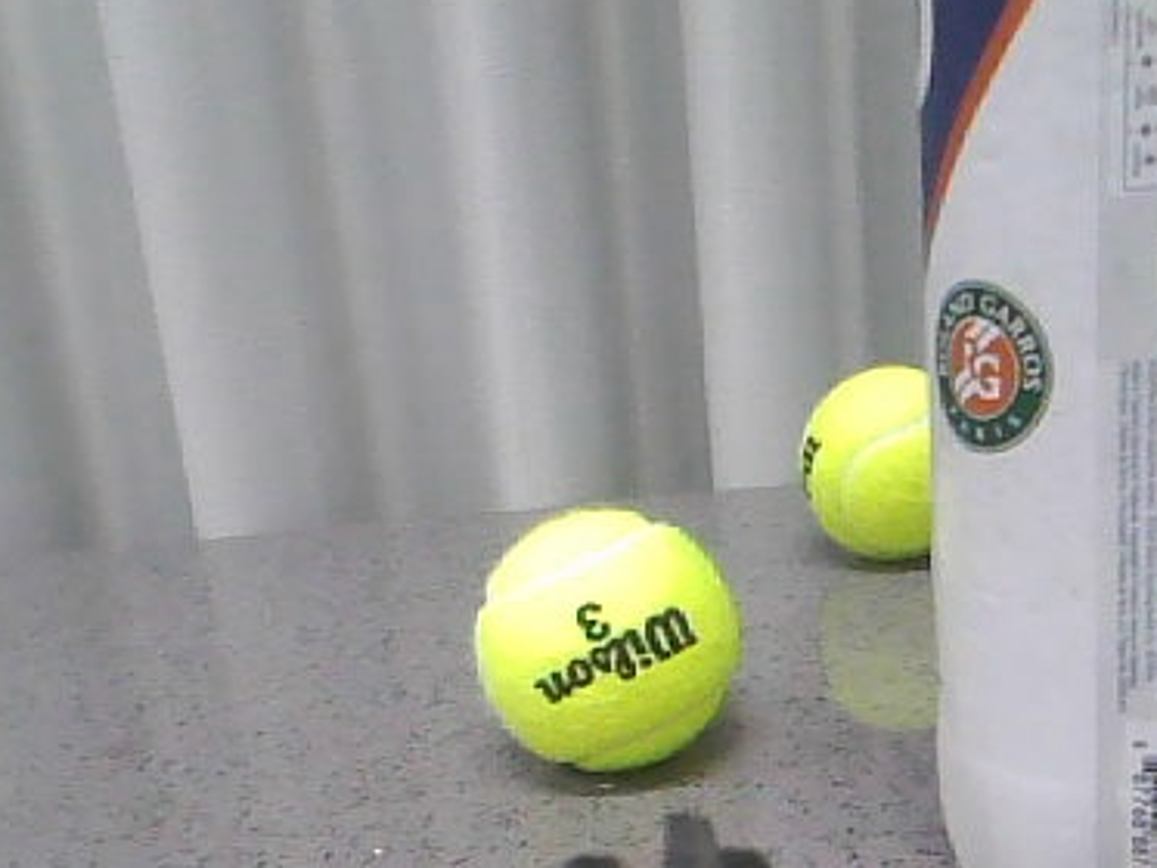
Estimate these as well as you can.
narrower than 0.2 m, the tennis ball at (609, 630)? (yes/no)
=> yes
